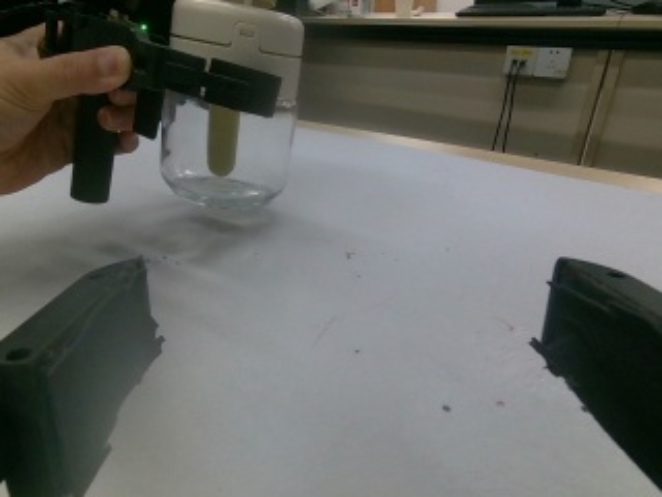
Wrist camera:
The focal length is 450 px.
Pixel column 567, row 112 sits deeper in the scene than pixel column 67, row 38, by 113.9 cm.
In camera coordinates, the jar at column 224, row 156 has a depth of 27.4 cm.
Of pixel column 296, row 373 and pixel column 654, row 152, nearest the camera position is pixel column 296, row 373.
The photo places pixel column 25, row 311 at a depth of 23.6 cm.
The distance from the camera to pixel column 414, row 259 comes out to 28.4 cm.
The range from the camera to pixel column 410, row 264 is 27.9 cm.
